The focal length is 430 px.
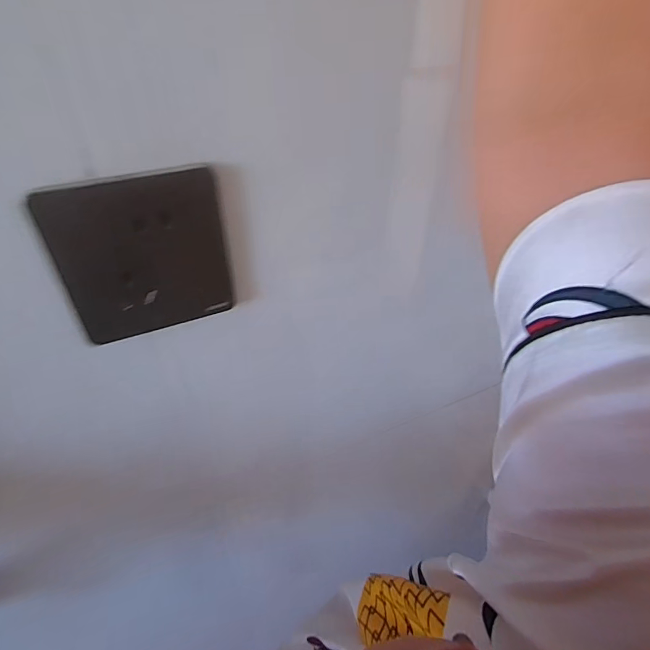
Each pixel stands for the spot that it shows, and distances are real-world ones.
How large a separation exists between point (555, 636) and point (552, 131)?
0.521ft

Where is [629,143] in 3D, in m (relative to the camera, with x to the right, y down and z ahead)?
(0.090, -0.053, 0.126)

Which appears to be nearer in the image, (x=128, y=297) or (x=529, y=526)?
(x=529, y=526)

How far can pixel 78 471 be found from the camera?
0.849 metres

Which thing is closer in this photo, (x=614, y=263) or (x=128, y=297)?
(x=614, y=263)

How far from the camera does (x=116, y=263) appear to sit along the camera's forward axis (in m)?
0.218

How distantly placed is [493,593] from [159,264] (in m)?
0.212

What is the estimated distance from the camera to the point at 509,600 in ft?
0.485

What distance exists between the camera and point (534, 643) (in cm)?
13.6

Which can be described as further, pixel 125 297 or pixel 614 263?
pixel 125 297

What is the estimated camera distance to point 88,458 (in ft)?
2.835

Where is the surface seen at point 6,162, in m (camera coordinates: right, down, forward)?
(-0.366, -0.187, 0.492)

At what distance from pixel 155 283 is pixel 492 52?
0.189 metres

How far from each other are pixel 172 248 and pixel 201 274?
0.076 feet

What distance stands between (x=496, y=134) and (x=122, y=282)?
0.617ft

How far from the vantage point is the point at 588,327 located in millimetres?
130

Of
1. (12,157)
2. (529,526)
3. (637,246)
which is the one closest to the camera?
(637,246)

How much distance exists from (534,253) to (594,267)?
0.020 m

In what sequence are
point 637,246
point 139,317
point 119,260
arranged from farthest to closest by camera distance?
point 139,317
point 119,260
point 637,246

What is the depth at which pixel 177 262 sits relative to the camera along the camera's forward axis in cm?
23.5

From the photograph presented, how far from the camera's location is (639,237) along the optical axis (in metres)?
0.123

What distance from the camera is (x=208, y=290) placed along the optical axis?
0.254m

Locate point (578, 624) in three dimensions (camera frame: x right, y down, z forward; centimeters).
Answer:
(7.7, 9.1, 13.0)
